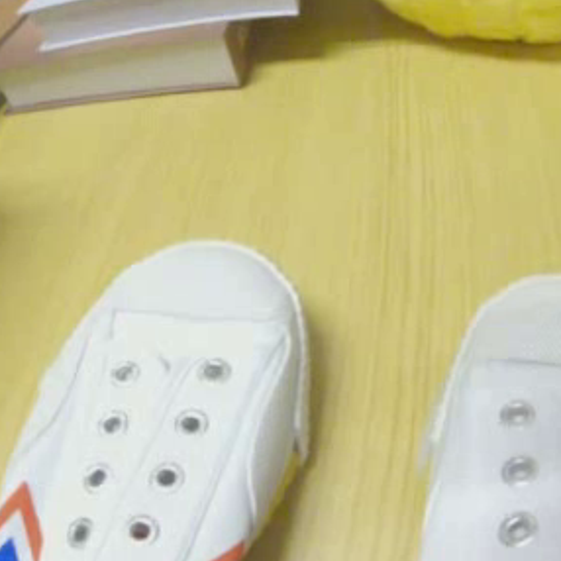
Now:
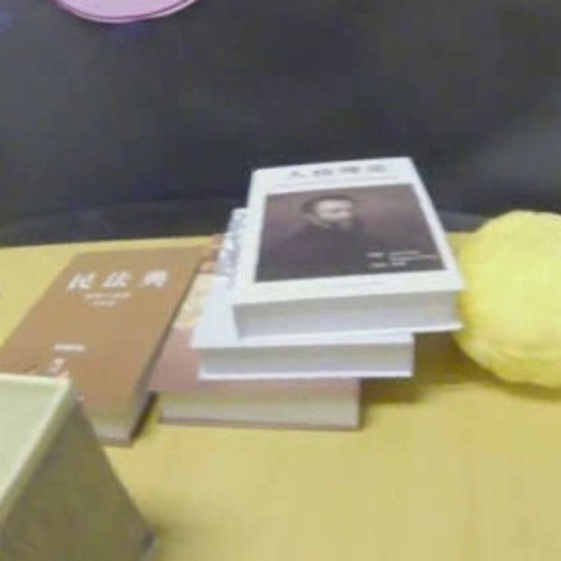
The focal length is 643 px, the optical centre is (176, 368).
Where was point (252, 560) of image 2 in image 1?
[80, 245]
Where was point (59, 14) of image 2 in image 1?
out of view
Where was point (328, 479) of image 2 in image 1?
[192, 145]
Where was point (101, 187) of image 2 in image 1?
out of view
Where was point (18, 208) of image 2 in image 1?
out of view
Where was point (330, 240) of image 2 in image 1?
out of view
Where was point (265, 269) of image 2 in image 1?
out of view
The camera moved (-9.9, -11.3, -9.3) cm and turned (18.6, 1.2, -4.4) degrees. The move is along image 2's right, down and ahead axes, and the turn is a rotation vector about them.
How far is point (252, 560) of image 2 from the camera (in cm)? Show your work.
In image 1: (80, 245)
Lens distortion: too large to triangulate
Depth by eye ≈ 39.5 cm
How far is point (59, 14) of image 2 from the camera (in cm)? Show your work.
In image 1: out of view, so can't triangulate
Depth by eye ≈ 77.2 cm
